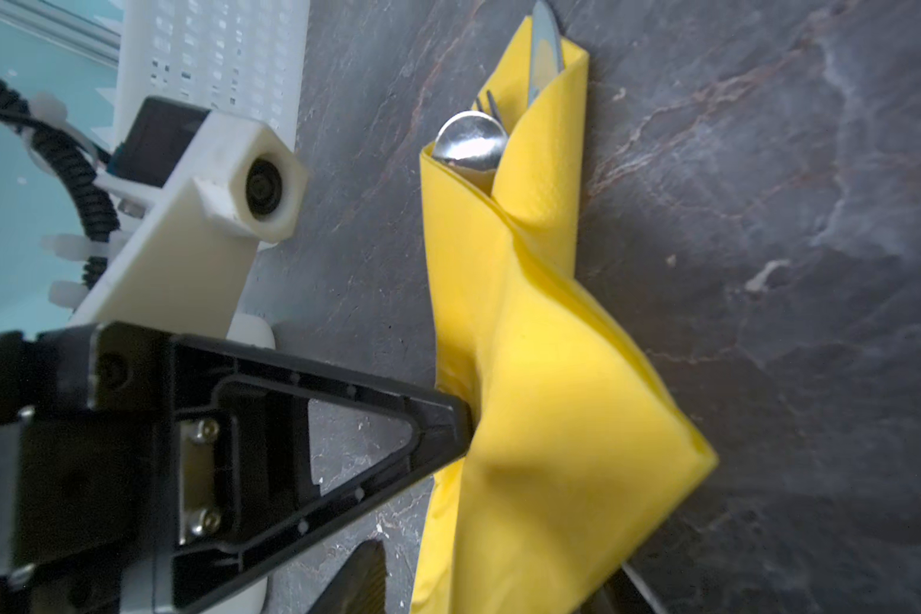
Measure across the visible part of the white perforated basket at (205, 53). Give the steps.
Real span ≈ 12.1 cm
Opposite edges: (118, 68), (301, 74)
Span in the image = √((301 - 118)² + (74 - 68)²) = 183 px
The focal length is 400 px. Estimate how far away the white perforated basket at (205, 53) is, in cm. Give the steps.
Depth = focal length × real span / span in the image = 400 × 12.1 / 183 = 26.4 cm
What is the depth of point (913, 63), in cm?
7.0
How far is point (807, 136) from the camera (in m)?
0.080
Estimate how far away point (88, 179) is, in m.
0.132
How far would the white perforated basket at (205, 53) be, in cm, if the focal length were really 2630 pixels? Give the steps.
Depth = focal length × real span / span in the image = 2630 × 12.1 / 183 = 173.9 cm
